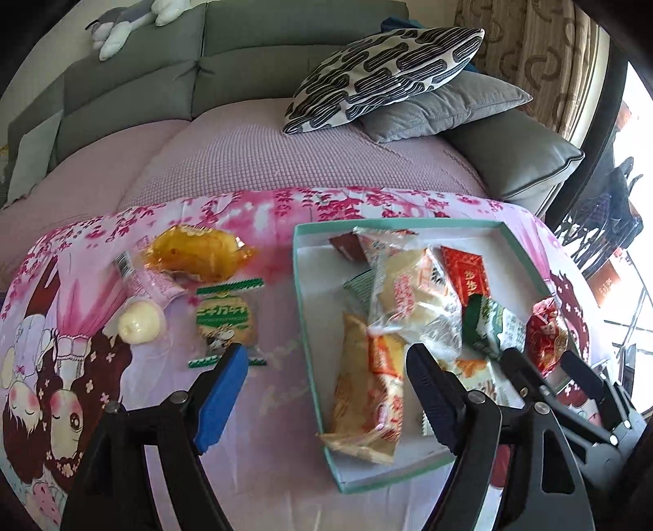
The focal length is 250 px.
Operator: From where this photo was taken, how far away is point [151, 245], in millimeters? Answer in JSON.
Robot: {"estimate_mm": 194}
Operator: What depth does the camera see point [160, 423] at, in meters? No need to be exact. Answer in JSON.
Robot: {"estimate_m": 0.06}
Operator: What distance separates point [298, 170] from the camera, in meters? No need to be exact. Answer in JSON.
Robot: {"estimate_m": 0.36}
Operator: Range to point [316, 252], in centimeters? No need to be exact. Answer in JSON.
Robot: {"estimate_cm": 26}
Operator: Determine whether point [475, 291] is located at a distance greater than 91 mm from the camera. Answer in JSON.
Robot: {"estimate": true}
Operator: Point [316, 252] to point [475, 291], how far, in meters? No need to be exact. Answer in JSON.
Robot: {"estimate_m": 0.17}
